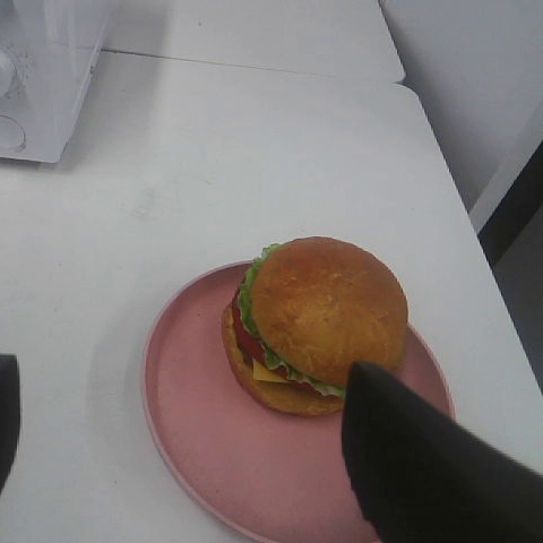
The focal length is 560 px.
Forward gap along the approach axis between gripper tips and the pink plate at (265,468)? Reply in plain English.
Depth-wise, along the approach, the pink plate at (265,468) lies in front of the fingers by 17.6 cm.
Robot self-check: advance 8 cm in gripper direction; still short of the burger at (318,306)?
yes
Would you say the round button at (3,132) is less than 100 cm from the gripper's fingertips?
yes
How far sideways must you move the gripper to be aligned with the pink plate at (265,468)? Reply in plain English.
The side offset from the fingertips to the pink plate at (265,468) works out to 5.0 cm right.
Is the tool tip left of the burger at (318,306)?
yes
